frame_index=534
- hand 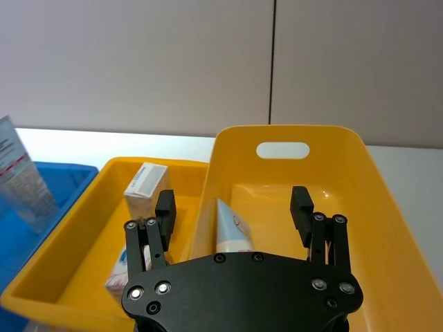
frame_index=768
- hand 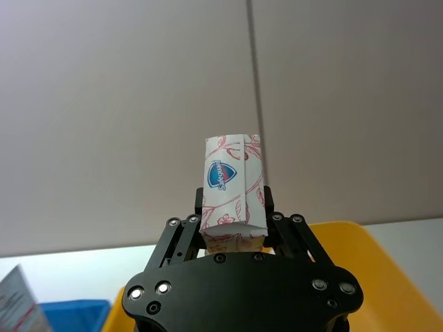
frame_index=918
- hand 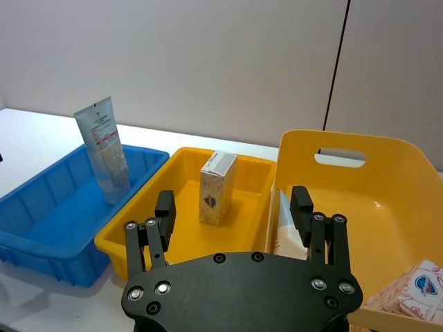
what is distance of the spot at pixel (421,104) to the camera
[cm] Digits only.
48.0
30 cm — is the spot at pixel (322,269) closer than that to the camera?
Yes
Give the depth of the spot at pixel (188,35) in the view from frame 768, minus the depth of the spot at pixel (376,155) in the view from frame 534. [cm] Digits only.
-11.5
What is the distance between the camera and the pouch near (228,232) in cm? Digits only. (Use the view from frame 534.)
33.5
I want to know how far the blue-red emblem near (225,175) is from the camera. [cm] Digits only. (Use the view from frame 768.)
14.8
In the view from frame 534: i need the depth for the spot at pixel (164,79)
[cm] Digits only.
51.0
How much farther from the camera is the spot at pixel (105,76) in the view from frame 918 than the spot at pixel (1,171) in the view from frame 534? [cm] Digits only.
34.1
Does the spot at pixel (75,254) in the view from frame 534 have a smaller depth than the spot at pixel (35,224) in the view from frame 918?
Yes
